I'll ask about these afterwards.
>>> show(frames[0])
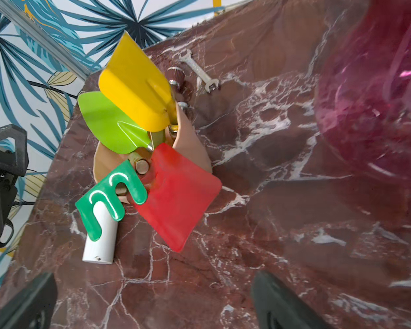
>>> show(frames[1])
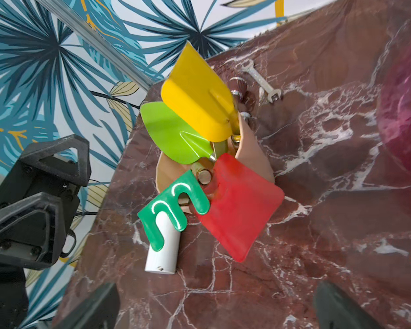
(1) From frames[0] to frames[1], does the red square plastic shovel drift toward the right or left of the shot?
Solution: right
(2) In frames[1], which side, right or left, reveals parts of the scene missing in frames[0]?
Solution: left
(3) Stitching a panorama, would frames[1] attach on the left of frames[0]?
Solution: yes
